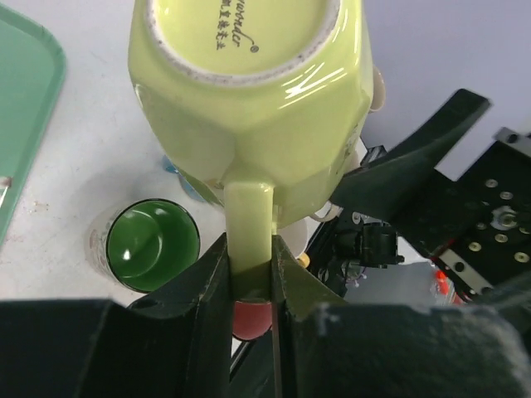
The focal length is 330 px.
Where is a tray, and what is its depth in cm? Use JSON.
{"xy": [31, 57], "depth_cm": 37.4}
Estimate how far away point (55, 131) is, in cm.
38.6
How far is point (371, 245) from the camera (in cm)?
59.8
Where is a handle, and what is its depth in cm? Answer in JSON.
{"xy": [247, 198], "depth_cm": 9.9}
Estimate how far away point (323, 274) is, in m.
0.653
